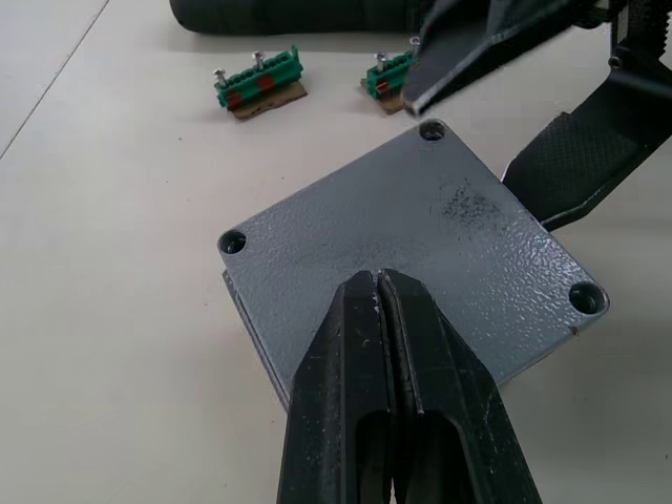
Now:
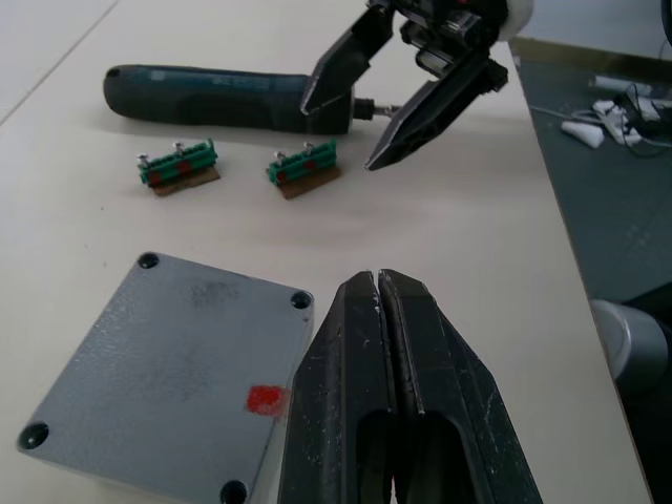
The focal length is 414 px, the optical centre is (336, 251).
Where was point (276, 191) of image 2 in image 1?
[375, 105]
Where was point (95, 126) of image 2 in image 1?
[164, 47]
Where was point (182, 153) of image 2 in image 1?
[262, 66]
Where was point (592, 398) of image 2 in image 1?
out of view
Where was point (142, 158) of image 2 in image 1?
[218, 74]
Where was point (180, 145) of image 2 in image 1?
[260, 56]
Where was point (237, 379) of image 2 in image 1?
hidden
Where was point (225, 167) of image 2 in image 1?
[311, 81]
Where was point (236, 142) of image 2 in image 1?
[322, 50]
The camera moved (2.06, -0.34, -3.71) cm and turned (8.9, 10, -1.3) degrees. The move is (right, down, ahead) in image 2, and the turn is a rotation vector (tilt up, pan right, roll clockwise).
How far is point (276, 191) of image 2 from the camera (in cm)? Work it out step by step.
In image 1: (375, 105)
Lens distortion: small
With the camera's turn undone = (375, 105) rotated by (-8.9, -10, 1.3) degrees = (305, 174)
Parallax in x = 305 - 276 = 29 px
Pixels from centre = 305 - 336 = -31 px
Depth = (focal length · move right - pixels from centre · move ahead) / parallax = (414 · 2.06 - (-31) · (-3.71)) / 29 = (852.84 - 115.01) / 29 = 737.83 / 29 = 25.4 cm
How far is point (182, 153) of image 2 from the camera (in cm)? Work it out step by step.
In image 1: (262, 66)
Lens distortion: small
With the camera's turn undone = (262, 66) rotated by (-8.9, -10, 1.3) degrees = (194, 130)
Parallax in y = 130 - 153 = -23 px
Pixels from centre = 130 - 251 = -121 px
Depth = (focal length · move down - pixels from centre · move ahead) / parallax = (414 · (-0.34) - (-121) · (-3.71)) / (-23) = (-140.76 - 448.91) / (-23) = -589.67 / (-23) = 25.6 cm
